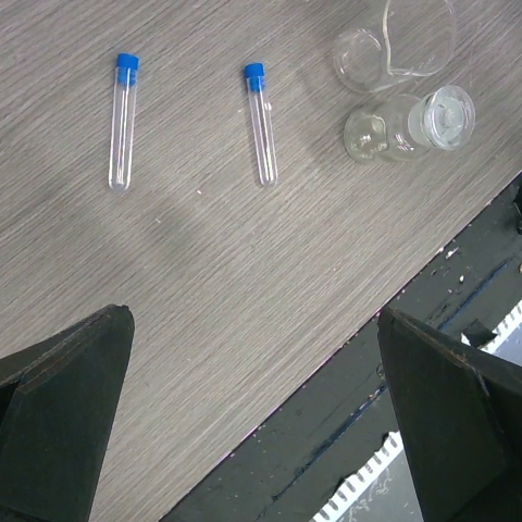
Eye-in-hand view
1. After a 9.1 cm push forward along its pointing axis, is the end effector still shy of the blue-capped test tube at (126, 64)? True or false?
True
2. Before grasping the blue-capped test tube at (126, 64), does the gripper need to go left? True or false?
True
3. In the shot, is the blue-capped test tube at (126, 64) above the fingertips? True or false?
True
